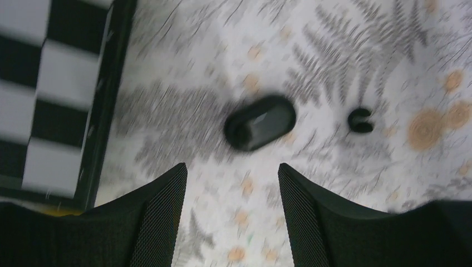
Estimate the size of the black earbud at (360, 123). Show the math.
True size: about 2.4 cm
Edge pixels: (357, 108), (362, 133)
Size in the image = sqrt((362 - 357)^2 + (133 - 108)^2) = 25 px
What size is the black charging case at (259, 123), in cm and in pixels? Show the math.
True size: about 6.3 cm
Edge pixels: (227, 140), (293, 106)
Size in the image = sqrt((293 - 227)^2 + (140 - 106)^2) = 74 px
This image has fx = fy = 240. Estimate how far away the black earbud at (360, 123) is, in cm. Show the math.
Distance from the camera = focal length * true size / size in the image = 240 * 2.4 / 25 = 23.0 cm
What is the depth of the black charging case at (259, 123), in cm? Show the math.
Distance from the camera = focal length * true size / size in the image = 240 * 6.3 / 74 = 20.4 cm
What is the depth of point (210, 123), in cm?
21.2
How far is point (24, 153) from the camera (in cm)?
17.4
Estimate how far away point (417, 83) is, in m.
0.24
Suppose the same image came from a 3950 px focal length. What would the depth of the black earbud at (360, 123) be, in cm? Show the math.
Distance from the camera = focal length * true size / size in the image = 3950 * 2.4 / 25 = 379.2 cm
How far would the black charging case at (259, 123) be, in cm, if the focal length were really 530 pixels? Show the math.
Distance from the camera = focal length * true size / size in the image = 530 * 6.3 / 74 = 45.1 cm
